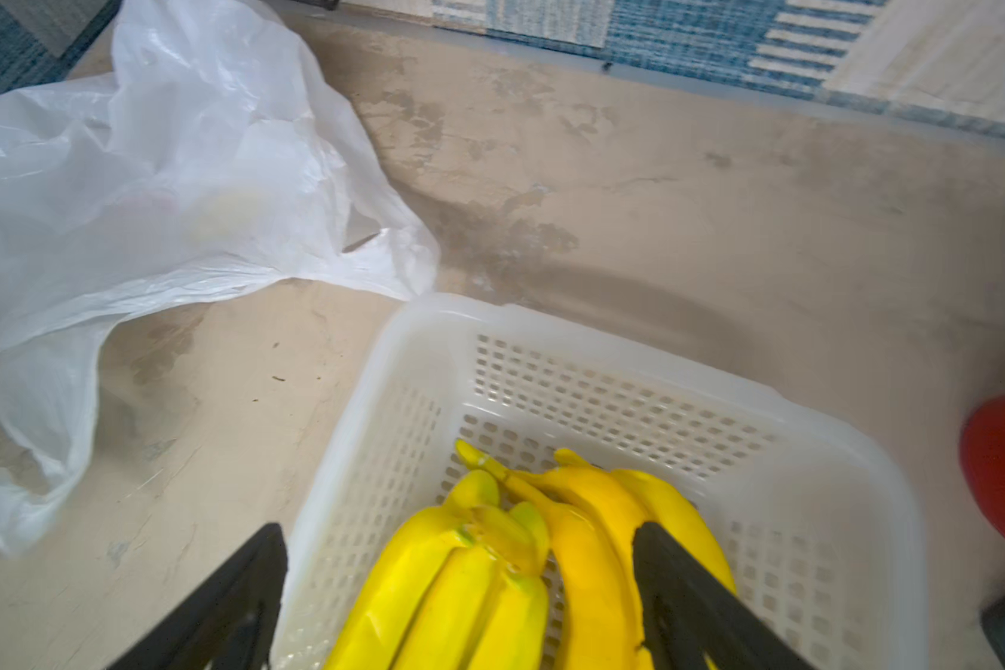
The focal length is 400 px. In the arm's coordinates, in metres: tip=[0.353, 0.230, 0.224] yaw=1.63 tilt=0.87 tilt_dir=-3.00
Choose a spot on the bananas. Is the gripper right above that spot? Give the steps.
Bananas: pixel (452, 601)
Where the gripper would land: (483, 529)
Gap right in the picture: about -0.018 m
Gap up in the picture: about -0.034 m
Picture right, in the arm's axes = (cos(yaw), sin(yaw)) = (cos(1.63), sin(1.63)) = (-0.059, 0.998)
Picture up, in the arm's axes = (-sin(yaw), cos(yaw)) = (-0.998, -0.059)
Move = gap right * picture right + gap up * picture up = -0.018 * (-0.059, 0.998) + (-0.034) * (-0.998, -0.059) = (0.035, -0.016) m
Goal = tip + move = (0.353, 0.230) + (0.035, -0.016) = (0.388, 0.214) m
Distance to move = sqrt(0.035^2 + (-0.016)^2) = 0.038 m
Lined up (within 0.02 m)? 0.038 >= 0.02, so no
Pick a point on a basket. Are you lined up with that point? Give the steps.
Basket: pixel (578, 339)
Where the gripper would land: (483, 529)
Gap right in the picture: about 0.053 m
Gap up in the picture: about 0.091 m
Picture right, in the arm's axes = (cos(yaw), sin(yaw)) = (cos(1.63), sin(1.63)) = (-0.059, 0.998)
Picture up, in the arm's axes = (-sin(yaw), cos(yaw)) = (-0.998, -0.059)
Move = gap right * picture right + gap up * picture up = 0.053 * (-0.059, 0.998) + 0.091 * (-0.998, -0.059) = (-0.094, 0.048) m
Goal = tip + move = (0.353, 0.230) + (-0.094, 0.048) = (0.259, 0.278) m
Distance to move = sqrt((-0.094)^2 + 0.048^2) = 0.106 m
Lined up (within 0.02 m)? 0.106 >= 0.02, so no
